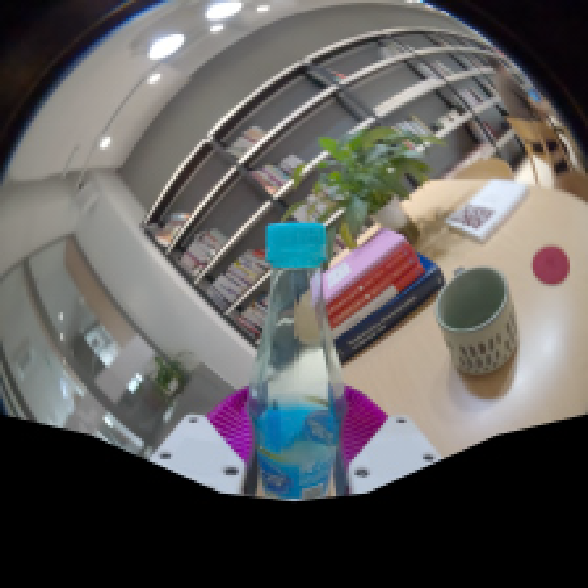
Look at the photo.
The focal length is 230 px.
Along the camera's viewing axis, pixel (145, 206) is 2.03 metres out.
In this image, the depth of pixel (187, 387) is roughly 1.93 metres.
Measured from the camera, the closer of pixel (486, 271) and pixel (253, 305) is pixel (486, 271).
